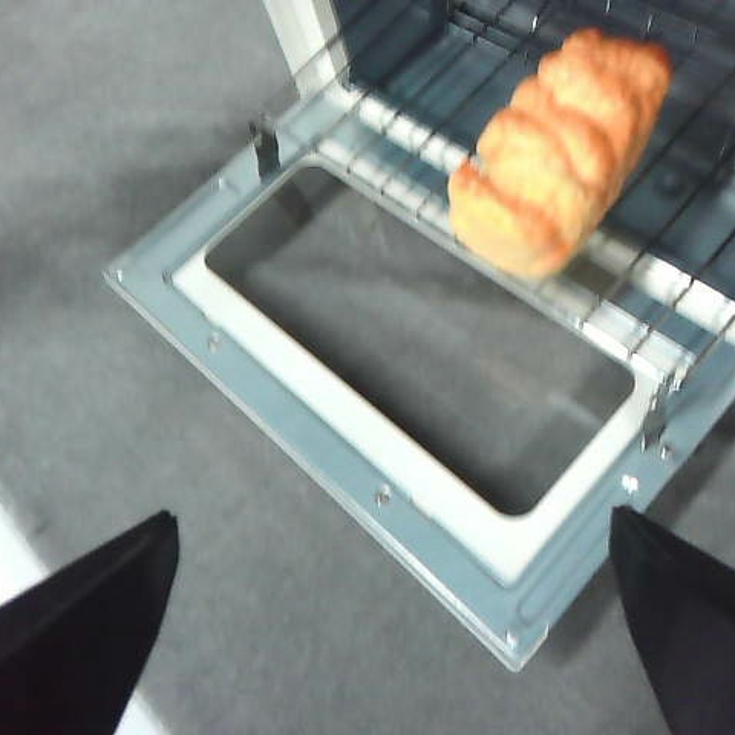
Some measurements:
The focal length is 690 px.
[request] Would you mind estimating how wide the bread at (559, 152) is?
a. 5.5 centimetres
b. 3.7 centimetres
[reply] a.
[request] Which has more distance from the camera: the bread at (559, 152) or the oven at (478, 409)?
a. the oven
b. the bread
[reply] a.
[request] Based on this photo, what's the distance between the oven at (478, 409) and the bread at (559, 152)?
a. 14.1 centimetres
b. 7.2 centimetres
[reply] a.
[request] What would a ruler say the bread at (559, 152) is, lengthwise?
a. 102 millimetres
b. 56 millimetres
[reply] a.
